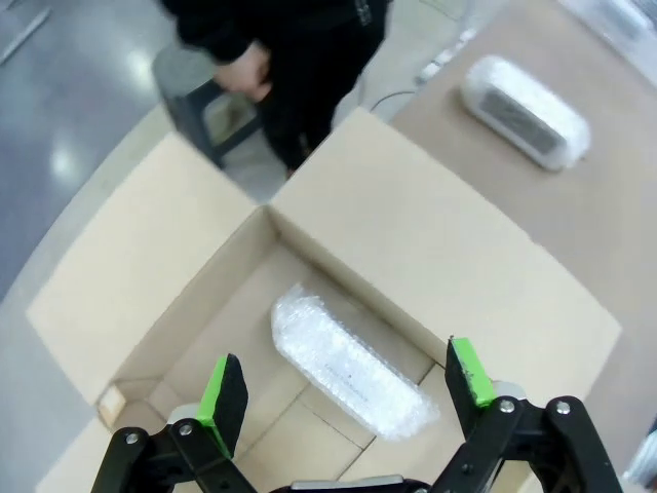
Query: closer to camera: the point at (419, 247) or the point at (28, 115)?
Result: the point at (419, 247)
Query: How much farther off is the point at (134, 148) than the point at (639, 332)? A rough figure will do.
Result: about 105 centimeters
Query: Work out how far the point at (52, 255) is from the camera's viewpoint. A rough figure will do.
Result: about 133 centimeters
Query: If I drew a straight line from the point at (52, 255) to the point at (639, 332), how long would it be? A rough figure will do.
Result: about 191 centimeters
